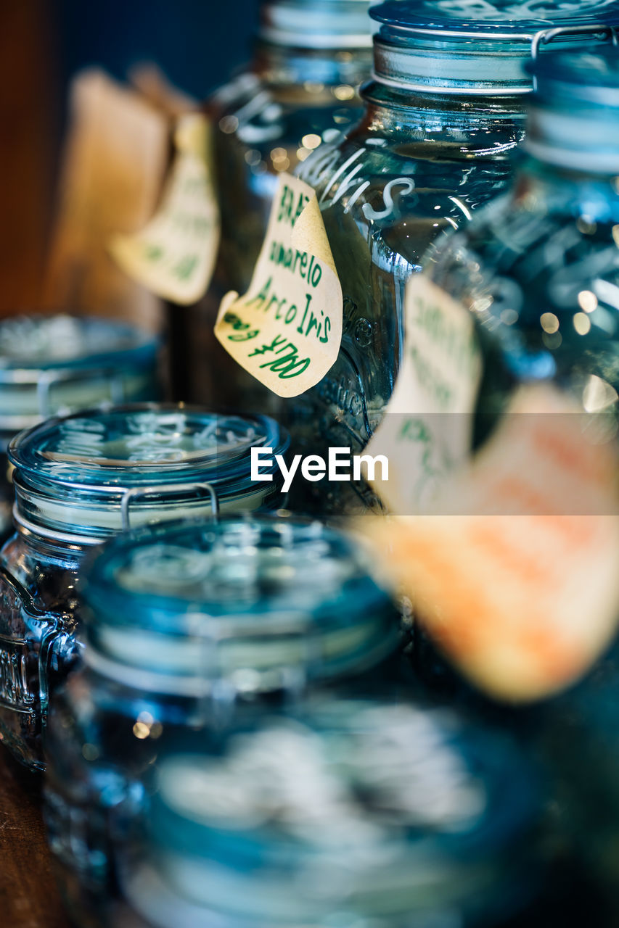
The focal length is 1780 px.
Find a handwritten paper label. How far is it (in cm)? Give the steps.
Pixel: (429, 399)
Edge pixels: (410, 512), (445, 293)
Span in the image = √((445 − 410)² + (512 − 293)²) = 222 px
Physical span ≈ 8.3 cm
Distance from the camera = focal length × physical span / span in the image = 1780 × 8.3 / 222 = 66.5 cm
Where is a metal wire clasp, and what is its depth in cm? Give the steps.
Pixel: (166, 491)
Edge pixels: (121, 503), (214, 490)
Span in the image = √((214 − 121)² + (503 − 490)²) = 94 px
Physical span ≈ 3.8 cm
Distance from the camera = focal length × physical span / span in the image = 1780 × 3.8 / 94 = 72.0 cm
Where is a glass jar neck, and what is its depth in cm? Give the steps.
Pixel: (444, 116)
Edge pixels: (366, 109), (525, 125)
Span in the image = √((525 − 366)² + (125 − 109)²) = 160 px
Physical span ≈ 6.8 cm
Distance from the camera = focal length × physical span / span in the image = 1780 × 6.8 / 160 = 75.7 cm
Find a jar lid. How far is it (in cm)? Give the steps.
Pixel: (234, 606)
Edge pixels: (89, 606), (390, 606)
Span in the image = 390 − 89 = 301 px
Physical span ≈ 10.3 cm
Distance from the camera = focal length × physical span / span in the image = 1780 × 10.3 / 301 = 60.9 cm
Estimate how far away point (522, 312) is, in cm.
62.2
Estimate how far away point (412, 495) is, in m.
0.68
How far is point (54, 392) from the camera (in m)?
0.95
